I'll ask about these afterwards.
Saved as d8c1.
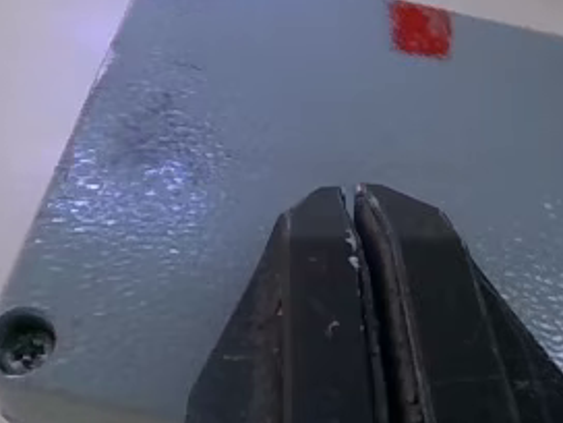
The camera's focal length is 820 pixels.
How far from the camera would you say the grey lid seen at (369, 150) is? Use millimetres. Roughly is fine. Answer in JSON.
{"result_mm": 109}

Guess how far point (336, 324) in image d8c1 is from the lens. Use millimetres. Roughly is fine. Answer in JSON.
{"result_mm": 69}

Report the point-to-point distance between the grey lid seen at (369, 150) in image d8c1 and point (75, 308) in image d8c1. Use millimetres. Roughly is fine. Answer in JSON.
{"result_mm": 43}

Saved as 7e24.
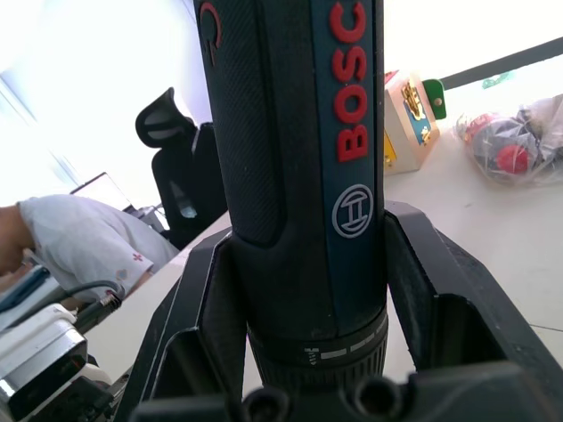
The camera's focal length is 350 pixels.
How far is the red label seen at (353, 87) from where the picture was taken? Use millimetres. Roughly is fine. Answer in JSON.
{"result_mm": 63}

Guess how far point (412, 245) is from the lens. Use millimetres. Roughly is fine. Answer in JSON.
{"result_mm": 68}

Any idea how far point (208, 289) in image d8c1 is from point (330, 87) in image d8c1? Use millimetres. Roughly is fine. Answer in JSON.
{"result_mm": 35}

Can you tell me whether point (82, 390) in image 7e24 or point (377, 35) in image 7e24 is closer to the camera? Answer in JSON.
{"result": "point (377, 35) in image 7e24"}

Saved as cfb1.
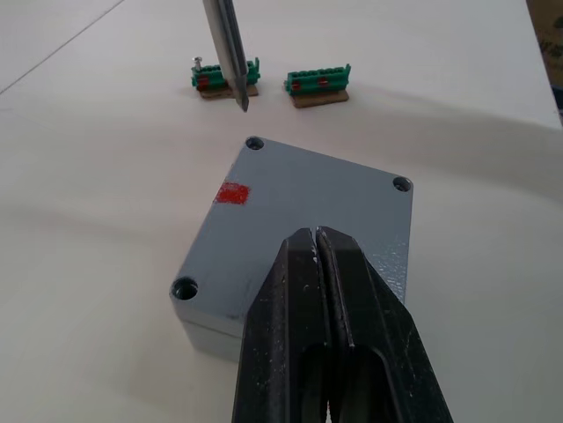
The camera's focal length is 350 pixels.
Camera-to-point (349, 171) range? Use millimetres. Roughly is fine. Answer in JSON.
{"result_mm": 138}

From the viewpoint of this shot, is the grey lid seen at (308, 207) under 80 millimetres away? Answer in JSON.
{"result": false}

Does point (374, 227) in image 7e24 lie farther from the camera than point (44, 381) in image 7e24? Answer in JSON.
{"result": false}

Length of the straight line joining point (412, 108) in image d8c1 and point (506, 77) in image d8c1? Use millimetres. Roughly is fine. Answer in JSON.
{"result_mm": 16}

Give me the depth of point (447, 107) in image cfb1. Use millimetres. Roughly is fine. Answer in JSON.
{"result_mm": 260}

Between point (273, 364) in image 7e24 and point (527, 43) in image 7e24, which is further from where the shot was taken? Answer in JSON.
{"result": "point (527, 43) in image 7e24"}

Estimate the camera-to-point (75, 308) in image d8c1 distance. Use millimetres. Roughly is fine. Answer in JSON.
{"result_mm": 95}

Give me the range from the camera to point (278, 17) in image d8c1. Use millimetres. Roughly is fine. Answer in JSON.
{"result_mm": 119}

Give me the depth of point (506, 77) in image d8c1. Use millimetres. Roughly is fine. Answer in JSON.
{"result_mm": 118}

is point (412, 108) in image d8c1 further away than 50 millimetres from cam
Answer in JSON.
{"result": true}

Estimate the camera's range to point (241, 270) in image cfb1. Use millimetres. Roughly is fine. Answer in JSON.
{"result_mm": 109}

